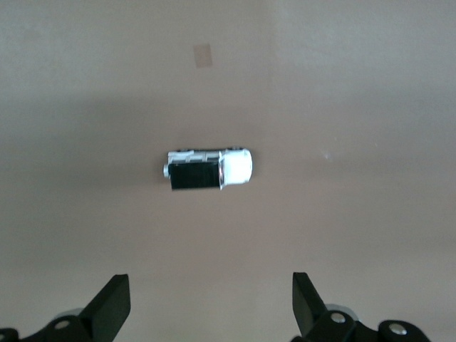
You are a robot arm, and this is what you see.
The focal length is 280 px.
Should the end effector go left or right so it's aligned with the jeep at (208, 169)?
Answer: Left
In the gripper's frame, where vertically is the jeep at (208, 169) compared with the gripper's line of pointing?
Answer: Up by 4.9 centimeters
How far should the end effector advance along its axis to be level with the jeep at (208, 169)?
Answer: 23.8 centimeters
